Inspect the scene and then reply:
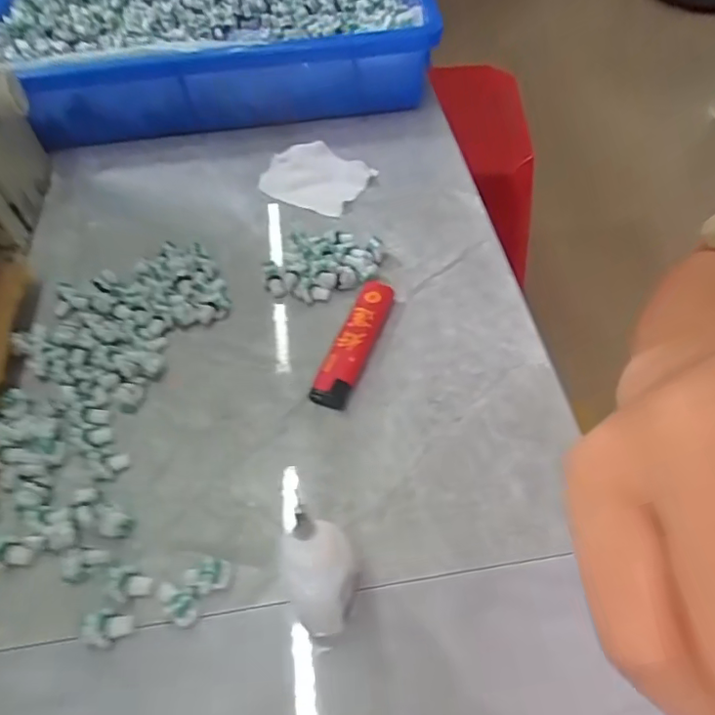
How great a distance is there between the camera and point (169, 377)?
0.967ft

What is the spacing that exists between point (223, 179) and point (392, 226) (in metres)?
0.128

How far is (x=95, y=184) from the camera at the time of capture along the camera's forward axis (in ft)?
1.314

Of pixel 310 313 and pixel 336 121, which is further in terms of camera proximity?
pixel 336 121

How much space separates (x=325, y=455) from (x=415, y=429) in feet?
0.145

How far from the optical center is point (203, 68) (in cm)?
37.4

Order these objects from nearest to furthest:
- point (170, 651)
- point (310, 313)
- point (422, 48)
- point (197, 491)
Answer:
point (170, 651)
point (197, 491)
point (310, 313)
point (422, 48)

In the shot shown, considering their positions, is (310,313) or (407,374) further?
(310,313)

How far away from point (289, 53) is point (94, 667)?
14.34 inches

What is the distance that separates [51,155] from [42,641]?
0.347 m

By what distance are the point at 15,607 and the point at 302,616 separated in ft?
0.395

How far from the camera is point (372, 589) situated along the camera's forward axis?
0.742 feet

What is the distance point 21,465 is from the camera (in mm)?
261

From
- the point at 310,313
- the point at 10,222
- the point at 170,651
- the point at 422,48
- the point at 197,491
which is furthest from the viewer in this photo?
the point at 422,48

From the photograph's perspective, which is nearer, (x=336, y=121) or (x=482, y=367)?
(x=482, y=367)

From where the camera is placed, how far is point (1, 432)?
0.888 feet

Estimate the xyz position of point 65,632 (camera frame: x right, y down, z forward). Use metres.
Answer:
(-0.117, 0.111, 0.225)

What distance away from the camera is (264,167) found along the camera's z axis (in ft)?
1.276

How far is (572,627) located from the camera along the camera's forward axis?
0.697ft

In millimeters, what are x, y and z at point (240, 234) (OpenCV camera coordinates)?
(-73, -77, 352)

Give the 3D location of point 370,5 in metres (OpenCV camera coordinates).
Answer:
(0.012, -0.309, 0.491)

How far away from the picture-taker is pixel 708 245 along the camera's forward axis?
0.969 ft

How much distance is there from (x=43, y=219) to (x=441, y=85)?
22.98 inches
